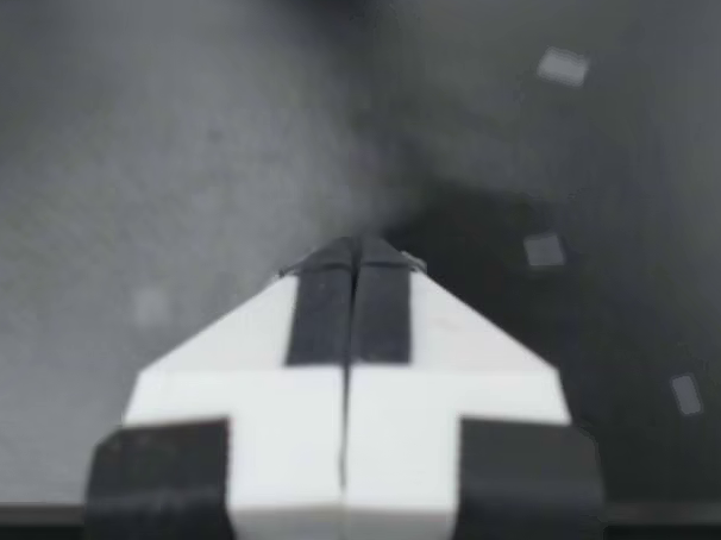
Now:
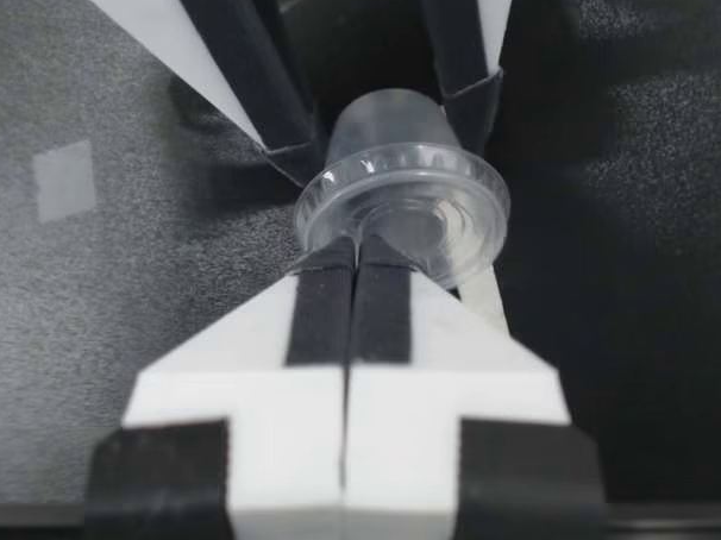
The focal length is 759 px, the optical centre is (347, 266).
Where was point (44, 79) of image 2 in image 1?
[148, 249]
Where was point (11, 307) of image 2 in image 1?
[113, 361]
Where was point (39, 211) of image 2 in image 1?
[136, 314]
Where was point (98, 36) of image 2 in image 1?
[181, 232]
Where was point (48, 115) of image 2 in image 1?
[148, 267]
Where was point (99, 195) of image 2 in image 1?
[171, 310]
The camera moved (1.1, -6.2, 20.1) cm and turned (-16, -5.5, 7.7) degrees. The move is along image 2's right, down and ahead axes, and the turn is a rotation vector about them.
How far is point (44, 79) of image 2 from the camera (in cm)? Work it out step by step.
Same point in image 1: (148, 249)
Lens distortion: small
With the camera's turn undone = (148, 249) rotated by (16, 5.5, -7.7) degrees = (203, 56)
Parallax in x = 203 - 44 = 159 px
Pixels from centre = 203 - 347 = -144 px
Depth = (focal length * move right - pixels from centre * move ahead) / parallax = (759 * 1.1 - (-144) * 20.1) / 159 = (834.9 - (-2894.4)) / 159 = 3729.3 / 159 = 23.5 cm
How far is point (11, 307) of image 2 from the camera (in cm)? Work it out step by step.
Same point in image 1: (113, 361)
Lens distortion: small
With the camera's turn undone = (113, 361) rotated by (16, 5.5, -7.7) degrees = (191, 173)
Parallax in x = 191 - 11 = 180 px
Pixels from centre = 191 - 347 = -156 px
Depth = (focal length * move right - pixels from centre * move ahead) / parallax = (759 * 1.1 - (-156) * 20.1) / 180 = (834.9 - (-3135.6)) / 180 = 3970.5 / 180 = 22.1 cm
